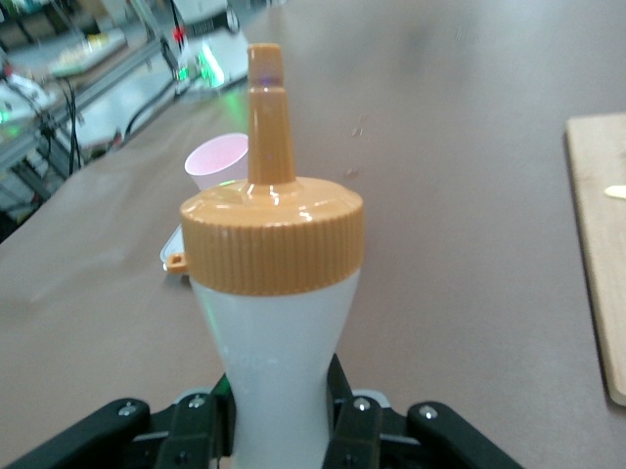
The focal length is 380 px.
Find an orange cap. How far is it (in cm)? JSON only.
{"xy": [272, 234], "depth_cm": 9.1}
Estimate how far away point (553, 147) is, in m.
0.44
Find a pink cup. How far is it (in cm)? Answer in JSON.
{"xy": [218, 161], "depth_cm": 41.2}
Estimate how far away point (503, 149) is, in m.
0.46
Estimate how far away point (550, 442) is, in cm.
24.6
